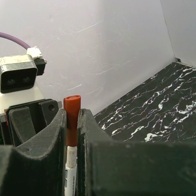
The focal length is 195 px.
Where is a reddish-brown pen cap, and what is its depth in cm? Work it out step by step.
Pixel: (72, 117)
Edge pixels: (71, 96), (71, 146)
Span in pixels = 146 − 96 = 50 px
True span ≈ 3.6 cm
Distance from the camera = focal length × true span ÷ span in pixels = 195 × 3.6 ÷ 50 = 14.0 cm
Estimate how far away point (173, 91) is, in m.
0.728
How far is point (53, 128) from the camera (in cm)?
10.1
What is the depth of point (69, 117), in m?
0.135
